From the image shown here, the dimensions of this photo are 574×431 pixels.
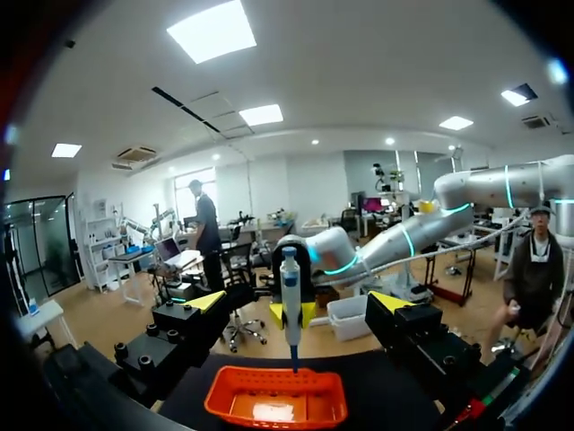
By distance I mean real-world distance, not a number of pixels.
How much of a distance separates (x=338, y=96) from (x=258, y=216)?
3.638m

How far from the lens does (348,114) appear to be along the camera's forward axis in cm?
279.0

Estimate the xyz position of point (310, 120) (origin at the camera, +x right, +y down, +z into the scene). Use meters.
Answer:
(0.262, -1.860, 3.044)

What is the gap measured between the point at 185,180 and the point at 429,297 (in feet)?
21.236

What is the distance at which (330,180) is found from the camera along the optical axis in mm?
4981

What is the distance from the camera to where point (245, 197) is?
197.87 inches

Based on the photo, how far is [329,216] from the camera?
5.045 meters

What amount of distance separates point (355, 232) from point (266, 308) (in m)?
3.263

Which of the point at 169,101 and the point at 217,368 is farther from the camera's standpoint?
the point at 169,101

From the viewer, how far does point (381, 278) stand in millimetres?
2300

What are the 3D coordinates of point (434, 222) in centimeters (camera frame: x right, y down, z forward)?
(37.3, -0.7, 41.6)

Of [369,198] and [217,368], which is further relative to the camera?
[369,198]

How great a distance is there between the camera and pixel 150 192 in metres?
4.233

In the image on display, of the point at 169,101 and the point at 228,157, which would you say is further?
the point at 228,157

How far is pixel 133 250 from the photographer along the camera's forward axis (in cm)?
230.8

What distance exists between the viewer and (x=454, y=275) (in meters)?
2.111

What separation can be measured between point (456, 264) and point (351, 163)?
145.85 inches

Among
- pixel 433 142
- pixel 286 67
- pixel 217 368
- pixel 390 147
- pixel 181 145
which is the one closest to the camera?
pixel 217 368

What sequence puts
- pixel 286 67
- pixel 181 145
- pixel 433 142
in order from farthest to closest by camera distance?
pixel 433 142 > pixel 181 145 > pixel 286 67

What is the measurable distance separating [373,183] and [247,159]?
356.3 cm

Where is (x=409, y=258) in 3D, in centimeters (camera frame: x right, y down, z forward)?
(28.6, 8.4, 41.6)

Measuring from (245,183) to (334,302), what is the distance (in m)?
4.208

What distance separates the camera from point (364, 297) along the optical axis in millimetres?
1645
